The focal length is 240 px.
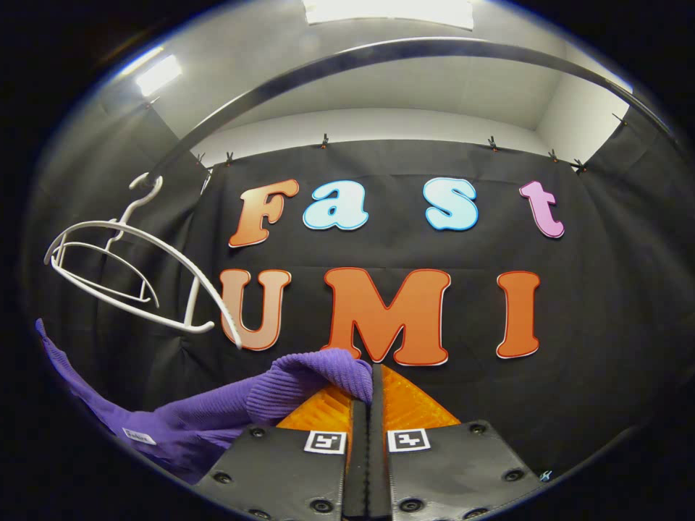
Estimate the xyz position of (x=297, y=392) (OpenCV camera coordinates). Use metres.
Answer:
(-0.032, 0.089, 0.115)

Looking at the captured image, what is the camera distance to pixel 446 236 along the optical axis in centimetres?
68.7

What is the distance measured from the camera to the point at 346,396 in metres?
0.100

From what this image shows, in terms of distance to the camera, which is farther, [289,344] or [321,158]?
[321,158]

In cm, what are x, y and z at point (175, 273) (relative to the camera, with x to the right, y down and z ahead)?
(-79.5, 6.2, 84.4)

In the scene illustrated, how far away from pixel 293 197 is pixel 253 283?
431 millimetres

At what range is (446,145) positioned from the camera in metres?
0.877

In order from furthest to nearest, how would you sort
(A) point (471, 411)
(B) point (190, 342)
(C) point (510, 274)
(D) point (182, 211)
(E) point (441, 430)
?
(D) point (182, 211) → (B) point (190, 342) → (C) point (510, 274) → (A) point (471, 411) → (E) point (441, 430)

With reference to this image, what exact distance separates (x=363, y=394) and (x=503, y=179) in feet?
3.299

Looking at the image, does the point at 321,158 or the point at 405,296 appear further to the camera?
the point at 321,158

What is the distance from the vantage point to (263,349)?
663 mm

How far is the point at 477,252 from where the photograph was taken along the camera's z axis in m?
0.639

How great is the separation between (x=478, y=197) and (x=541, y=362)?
68.9cm

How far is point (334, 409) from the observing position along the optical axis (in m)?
0.088

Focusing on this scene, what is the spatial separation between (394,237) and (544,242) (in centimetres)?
55.3

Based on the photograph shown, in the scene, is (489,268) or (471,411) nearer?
(471,411)

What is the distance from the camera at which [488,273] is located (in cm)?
60.4

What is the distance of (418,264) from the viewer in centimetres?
66.9

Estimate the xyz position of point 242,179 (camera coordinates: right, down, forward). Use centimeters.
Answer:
(-56.8, -48.7, 107.4)

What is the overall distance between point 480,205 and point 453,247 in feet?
0.769

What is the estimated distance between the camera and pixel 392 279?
667 millimetres

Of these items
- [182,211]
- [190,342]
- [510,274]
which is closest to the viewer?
[510,274]

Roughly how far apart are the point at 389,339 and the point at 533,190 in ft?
2.842
